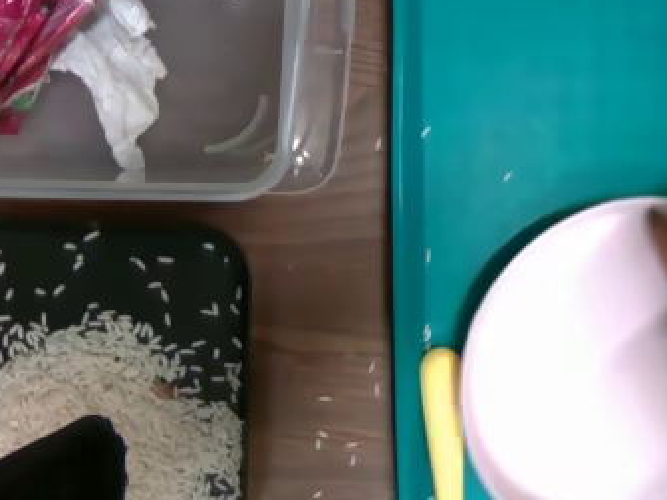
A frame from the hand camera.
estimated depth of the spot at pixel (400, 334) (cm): 32
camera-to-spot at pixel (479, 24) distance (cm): 31
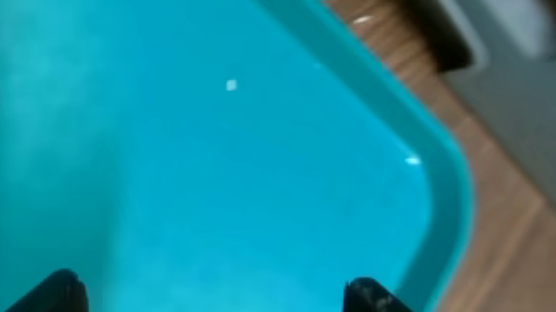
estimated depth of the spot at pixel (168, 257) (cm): 24
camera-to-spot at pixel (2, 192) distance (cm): 20
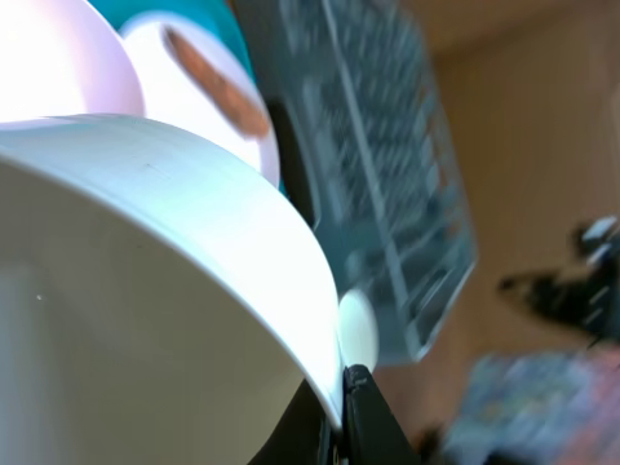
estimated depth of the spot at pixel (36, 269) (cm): 13
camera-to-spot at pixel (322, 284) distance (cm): 10
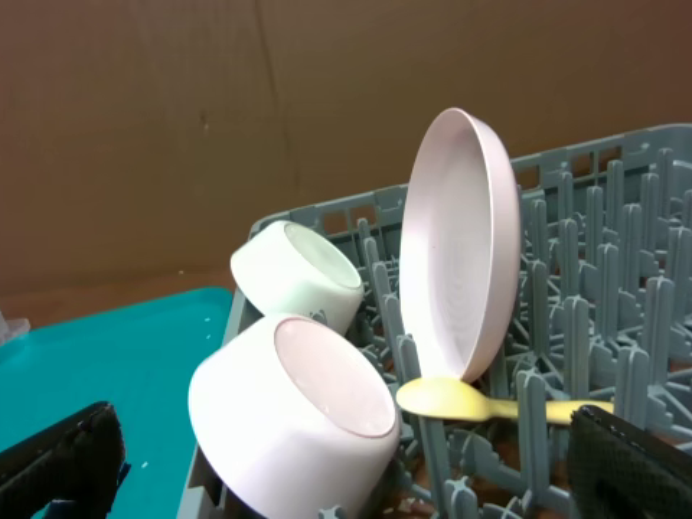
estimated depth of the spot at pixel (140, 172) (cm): 64
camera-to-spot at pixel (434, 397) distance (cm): 23
